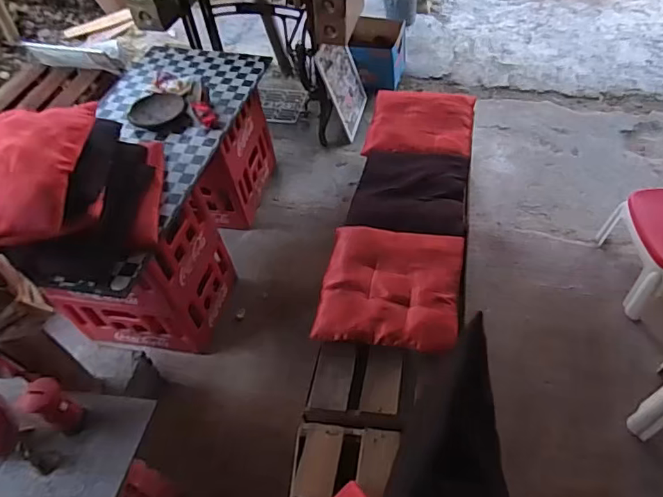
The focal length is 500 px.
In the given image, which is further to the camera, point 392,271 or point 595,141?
point 595,141

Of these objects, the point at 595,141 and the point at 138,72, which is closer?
the point at 138,72

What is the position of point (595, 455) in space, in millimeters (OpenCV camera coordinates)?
(736, 573, 1347)

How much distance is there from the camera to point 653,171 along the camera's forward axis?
1730 mm

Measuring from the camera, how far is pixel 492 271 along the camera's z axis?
1.639 meters

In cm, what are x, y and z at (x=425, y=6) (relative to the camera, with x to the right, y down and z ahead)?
(48.5, -125.7, 240.4)

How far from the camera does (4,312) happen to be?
99.3 cm

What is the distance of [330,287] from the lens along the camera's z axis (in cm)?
128.4

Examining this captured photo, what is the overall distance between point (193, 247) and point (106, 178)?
316 millimetres

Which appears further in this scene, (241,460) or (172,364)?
(172,364)

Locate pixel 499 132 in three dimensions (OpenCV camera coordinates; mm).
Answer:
(715, -494, 1979)

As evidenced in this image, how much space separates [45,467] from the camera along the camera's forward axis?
3.679 ft

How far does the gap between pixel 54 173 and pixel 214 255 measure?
0.578 metres

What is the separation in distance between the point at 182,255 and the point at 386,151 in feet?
2.124

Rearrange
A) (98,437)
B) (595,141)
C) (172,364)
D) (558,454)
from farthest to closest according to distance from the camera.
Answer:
(595,141) > (172,364) > (558,454) > (98,437)

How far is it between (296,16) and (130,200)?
3.312 feet

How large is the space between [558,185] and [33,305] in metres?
1.641

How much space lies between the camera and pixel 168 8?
1.767 metres

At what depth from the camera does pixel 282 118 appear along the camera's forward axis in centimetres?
212.0

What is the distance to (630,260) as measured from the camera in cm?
154.3

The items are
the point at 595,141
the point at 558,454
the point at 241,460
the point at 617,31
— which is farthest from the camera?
the point at 617,31

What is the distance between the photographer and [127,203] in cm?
129.6

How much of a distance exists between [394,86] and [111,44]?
4.599 feet
